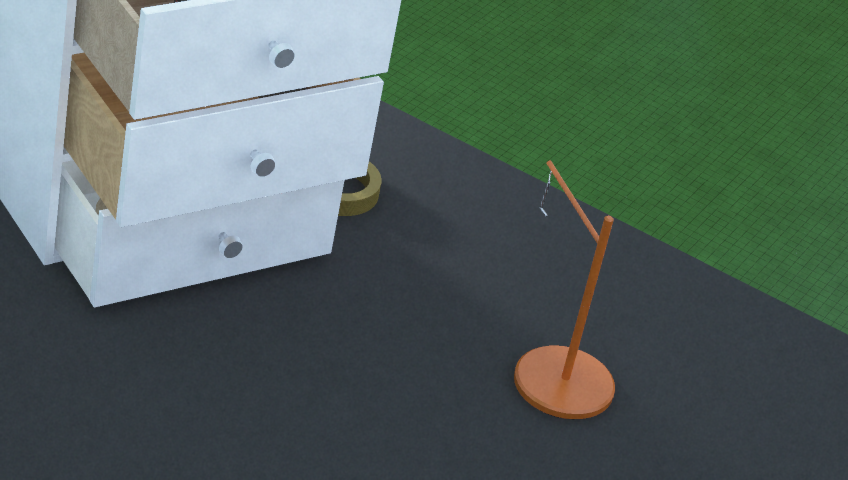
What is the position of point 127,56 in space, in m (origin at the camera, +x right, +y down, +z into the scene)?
(-0.310, -0.192, 2.430)

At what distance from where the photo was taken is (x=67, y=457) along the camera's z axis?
247.0 centimetres

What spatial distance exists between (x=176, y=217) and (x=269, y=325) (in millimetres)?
174

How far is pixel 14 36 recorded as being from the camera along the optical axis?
2648mm

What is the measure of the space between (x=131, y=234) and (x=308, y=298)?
0.815 feet

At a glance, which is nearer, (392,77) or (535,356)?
(535,356)

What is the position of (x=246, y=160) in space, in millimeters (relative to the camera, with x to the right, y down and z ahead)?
(-197, -88, 2571)

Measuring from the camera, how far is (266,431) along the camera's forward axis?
8.379 ft

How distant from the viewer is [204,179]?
2.556m

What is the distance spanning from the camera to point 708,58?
5.065m

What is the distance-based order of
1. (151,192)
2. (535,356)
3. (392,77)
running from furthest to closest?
(392,77) > (535,356) > (151,192)

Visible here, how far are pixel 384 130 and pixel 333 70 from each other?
0.500 m

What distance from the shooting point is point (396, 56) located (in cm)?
486.2

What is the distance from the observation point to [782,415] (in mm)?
2724

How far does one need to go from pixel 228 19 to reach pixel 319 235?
420mm

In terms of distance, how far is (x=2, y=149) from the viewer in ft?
9.043

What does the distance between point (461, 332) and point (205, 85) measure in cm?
47.9

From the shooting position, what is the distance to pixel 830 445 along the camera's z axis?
2.696 metres

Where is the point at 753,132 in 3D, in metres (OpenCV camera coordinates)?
(0.690, -0.225, 4.863)

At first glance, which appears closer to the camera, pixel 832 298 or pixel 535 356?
pixel 535 356

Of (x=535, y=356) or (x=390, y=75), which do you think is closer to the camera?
(x=535, y=356)

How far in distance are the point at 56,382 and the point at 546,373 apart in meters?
0.563

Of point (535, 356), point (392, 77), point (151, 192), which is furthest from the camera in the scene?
point (392, 77)
